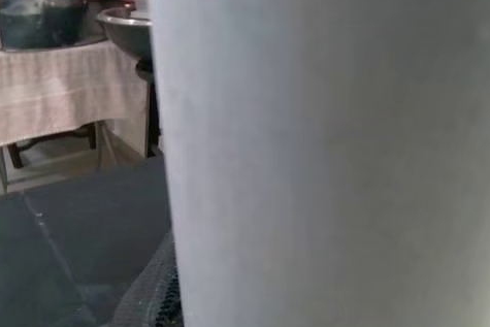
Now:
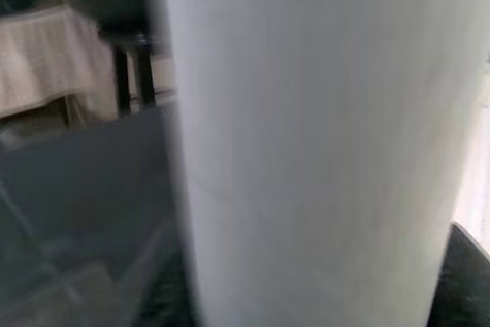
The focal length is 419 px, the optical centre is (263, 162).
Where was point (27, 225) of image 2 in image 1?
[66, 265]
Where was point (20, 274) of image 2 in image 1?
[57, 317]
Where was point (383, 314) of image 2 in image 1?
out of view
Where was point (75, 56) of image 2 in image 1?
[112, 86]
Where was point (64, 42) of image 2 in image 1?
[103, 73]
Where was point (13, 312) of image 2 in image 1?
out of view
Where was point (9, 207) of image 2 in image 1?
[50, 245]
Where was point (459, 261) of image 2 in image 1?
on the gripper
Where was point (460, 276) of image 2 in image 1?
on the gripper
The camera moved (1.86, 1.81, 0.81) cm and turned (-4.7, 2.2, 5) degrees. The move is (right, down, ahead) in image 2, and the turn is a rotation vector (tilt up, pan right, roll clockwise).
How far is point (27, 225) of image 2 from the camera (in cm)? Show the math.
Match in image 1: (66, 265)
Lens distortion: small
With the camera's turn undone = (66, 265) rotated by (4.7, -2.2, -5) degrees = (58, 248)
Parallax in x = 58 − 27 = 31 px
Pixels from centre = 58 − 263 = -205 px
Depth = (focal length × move right − pixels from centre × move ahead) ÷ parallax = (419 × 1.86 − (-205) × 0.81) ÷ 31 = (779.34 − (-166.05)) ÷ 31 = 945.39 ÷ 31 = 30.5 cm
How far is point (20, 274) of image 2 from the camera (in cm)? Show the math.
Match in image 1: (57, 317)
Lens distortion: small
With the camera's turn undone = (57, 317) rotated by (4.7, -2.2, -5) degrees = (56, 299)
Parallax in x = 56 − 20 = 36 px
Pixels from centre = 56 − 263 = -207 px
Depth = (focal length × move right − pixels from centre × move ahead) ÷ parallax = (419 × 1.86 − (-207) × 0.81) ÷ 36 = (779.34 − (-167.67)) ÷ 36 = 947.01 ÷ 36 = 26.3 cm
